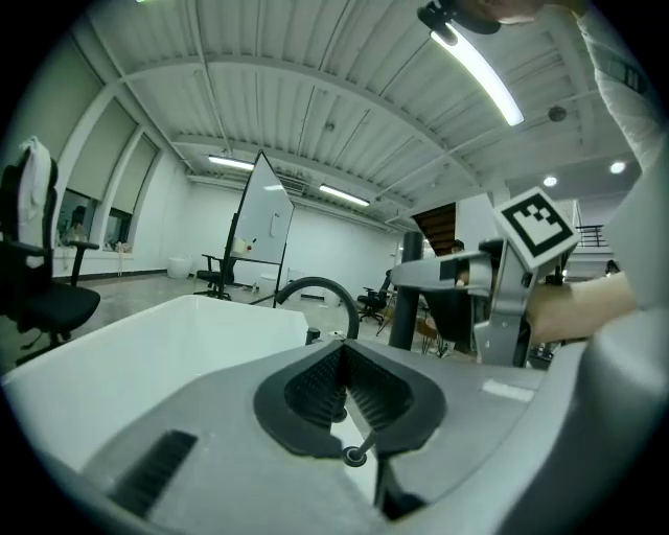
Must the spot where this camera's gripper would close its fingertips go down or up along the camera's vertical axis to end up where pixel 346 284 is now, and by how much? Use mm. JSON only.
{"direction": "down", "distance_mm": 548}

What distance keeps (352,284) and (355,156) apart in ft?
11.384

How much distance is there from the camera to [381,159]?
2.450 m

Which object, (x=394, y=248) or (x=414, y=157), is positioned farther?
(x=394, y=248)

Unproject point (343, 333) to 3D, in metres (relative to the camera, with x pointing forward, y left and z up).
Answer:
(2.201, -0.044, -1.010)

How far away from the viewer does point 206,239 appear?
3.342 meters

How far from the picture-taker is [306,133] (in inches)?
81.55

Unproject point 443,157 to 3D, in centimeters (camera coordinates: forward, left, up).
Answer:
(176.3, -147.6, 154.5)

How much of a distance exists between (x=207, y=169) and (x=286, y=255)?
3248mm

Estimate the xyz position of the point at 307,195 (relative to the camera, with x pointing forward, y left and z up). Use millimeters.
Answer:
(4289, 936, 1994)

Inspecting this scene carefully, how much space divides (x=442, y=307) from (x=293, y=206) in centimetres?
240.9

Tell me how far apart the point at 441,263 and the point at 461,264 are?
19 mm

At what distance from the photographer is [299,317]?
93.8cm

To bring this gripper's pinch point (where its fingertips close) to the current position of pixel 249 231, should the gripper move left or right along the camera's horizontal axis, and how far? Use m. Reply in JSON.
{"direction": "left", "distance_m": 0.759}

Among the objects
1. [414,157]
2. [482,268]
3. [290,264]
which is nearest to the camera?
[482,268]

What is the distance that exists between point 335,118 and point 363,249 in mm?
3651

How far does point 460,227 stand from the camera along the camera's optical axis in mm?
2618

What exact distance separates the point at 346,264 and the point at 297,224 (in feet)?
6.120

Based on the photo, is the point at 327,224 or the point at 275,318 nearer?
the point at 275,318

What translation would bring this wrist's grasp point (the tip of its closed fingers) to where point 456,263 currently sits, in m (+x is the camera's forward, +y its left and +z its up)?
(0.017, -0.099, 0.054)

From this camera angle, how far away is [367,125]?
1.793 m

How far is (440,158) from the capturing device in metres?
1.802

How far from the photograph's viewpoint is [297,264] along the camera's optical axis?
4257mm

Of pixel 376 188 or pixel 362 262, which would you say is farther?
pixel 362 262

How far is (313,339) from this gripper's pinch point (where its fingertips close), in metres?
0.464

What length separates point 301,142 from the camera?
228.8 cm

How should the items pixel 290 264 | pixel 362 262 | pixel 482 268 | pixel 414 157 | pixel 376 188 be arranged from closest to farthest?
1. pixel 482 268
2. pixel 414 157
3. pixel 376 188
4. pixel 290 264
5. pixel 362 262
